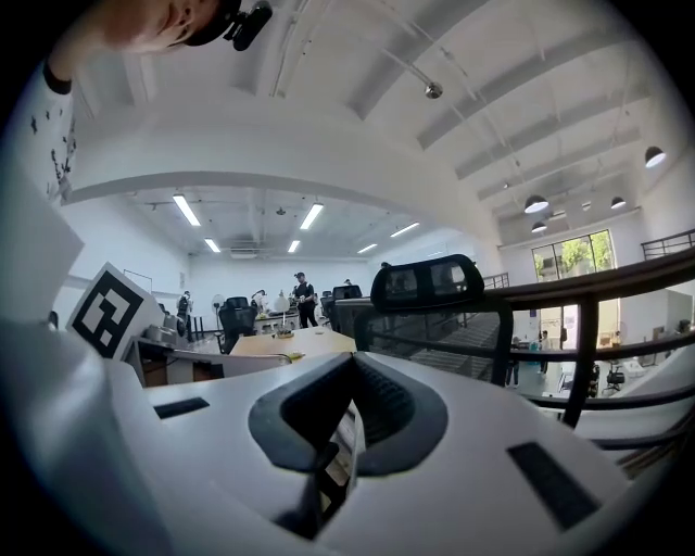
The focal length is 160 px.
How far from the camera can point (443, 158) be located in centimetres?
287.8

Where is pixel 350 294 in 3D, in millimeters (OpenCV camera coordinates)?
(4, 240, 1800)

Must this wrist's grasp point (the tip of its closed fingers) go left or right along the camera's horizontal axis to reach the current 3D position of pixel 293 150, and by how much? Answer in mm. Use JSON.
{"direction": "left", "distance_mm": 564}

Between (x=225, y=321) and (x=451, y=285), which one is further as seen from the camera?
(x=225, y=321)

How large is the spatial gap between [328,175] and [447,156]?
3102 mm

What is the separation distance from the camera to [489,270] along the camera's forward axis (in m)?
3.84

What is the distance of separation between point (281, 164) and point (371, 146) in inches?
54.91

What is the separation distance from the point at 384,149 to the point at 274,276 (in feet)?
16.69

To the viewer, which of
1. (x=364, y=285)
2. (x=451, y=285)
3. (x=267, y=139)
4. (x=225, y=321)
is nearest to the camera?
(x=451, y=285)

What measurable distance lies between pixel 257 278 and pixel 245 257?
83.6cm

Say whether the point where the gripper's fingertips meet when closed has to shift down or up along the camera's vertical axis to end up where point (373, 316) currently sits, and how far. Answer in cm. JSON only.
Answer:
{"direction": "down", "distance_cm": 10.6}

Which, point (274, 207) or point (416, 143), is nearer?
point (416, 143)

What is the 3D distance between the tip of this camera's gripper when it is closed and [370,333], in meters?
0.51

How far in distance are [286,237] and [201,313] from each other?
13.111 feet

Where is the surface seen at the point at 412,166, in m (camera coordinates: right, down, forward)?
(1.056, -1.808, 2.408)

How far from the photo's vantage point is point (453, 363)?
17.23 inches

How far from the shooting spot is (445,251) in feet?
14.70

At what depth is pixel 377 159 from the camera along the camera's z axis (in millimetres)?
1982

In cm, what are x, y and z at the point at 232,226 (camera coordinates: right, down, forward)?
(-349.9, -140.1, 422.3)

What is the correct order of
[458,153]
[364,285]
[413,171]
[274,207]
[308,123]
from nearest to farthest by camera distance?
[308,123] → [413,171] → [458,153] → [274,207] → [364,285]

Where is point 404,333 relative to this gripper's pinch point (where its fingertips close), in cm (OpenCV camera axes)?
(19.6, 15.7, 42.7)

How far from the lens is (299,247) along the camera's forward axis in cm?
547.0

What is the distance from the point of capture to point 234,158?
3.633 feet

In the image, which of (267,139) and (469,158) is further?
(469,158)

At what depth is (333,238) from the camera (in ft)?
19.02

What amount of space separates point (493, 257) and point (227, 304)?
6262 millimetres

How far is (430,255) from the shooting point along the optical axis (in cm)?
478.1
